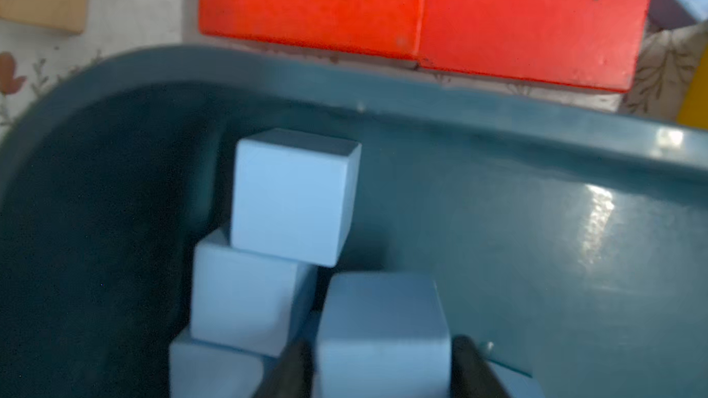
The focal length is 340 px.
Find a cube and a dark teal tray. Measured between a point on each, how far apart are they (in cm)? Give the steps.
Cube: pixel (254, 292), depth ≈ 9.4 cm
Dark teal tray: pixel (675, 268), depth ≈ 11.2 cm
Offset across the image ≈ 13.0 cm
Depth offset = 11.2 - 9.4 = 1.8 cm
Total distance = √(offset across the image² + depth offset²) = √(13.0² + 1.8²) = 13.1 cm
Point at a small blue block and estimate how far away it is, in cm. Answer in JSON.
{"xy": [216, 375], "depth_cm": 9.8}
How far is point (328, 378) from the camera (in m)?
0.075
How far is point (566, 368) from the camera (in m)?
0.121
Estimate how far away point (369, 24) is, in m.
0.085
